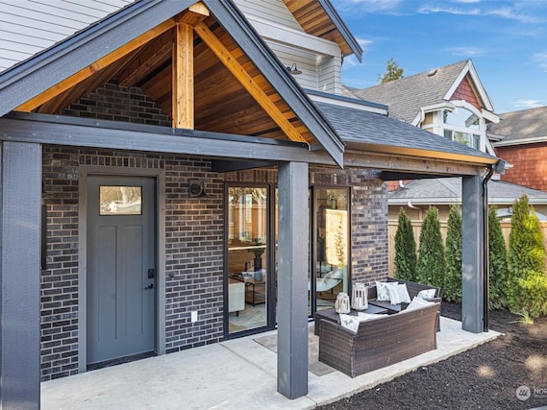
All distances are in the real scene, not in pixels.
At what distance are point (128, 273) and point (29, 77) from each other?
10.4 ft

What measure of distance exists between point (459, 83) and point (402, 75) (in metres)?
17.7

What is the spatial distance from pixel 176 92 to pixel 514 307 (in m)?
7.60

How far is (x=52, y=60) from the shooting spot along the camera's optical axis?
2.70m

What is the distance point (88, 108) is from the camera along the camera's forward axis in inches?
196

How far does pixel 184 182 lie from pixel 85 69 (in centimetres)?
274

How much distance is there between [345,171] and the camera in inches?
284

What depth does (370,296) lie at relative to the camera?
6.84 meters

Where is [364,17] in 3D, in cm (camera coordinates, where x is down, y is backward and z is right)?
(-1101, -2337, 537)

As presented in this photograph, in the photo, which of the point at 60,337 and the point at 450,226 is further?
the point at 450,226

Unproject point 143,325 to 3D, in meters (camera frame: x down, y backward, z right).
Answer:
(1.63, -5.41, -1.75)

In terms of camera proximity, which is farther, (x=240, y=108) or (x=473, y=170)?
(x=473, y=170)

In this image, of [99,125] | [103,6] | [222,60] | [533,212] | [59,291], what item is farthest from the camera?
[533,212]

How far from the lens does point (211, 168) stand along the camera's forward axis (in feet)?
19.0

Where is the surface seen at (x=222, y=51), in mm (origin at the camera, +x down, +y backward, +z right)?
(-1393, -3625, -461)

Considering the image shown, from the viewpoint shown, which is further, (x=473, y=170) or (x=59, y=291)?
(x=473, y=170)

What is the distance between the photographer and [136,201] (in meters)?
5.37

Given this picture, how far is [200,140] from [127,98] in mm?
2342

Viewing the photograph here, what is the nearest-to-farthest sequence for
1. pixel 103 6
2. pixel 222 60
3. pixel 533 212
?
1. pixel 222 60
2. pixel 103 6
3. pixel 533 212

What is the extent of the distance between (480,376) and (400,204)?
7869 millimetres

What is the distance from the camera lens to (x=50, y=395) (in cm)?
422

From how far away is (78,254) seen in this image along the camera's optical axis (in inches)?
189

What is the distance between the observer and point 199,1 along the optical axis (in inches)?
126
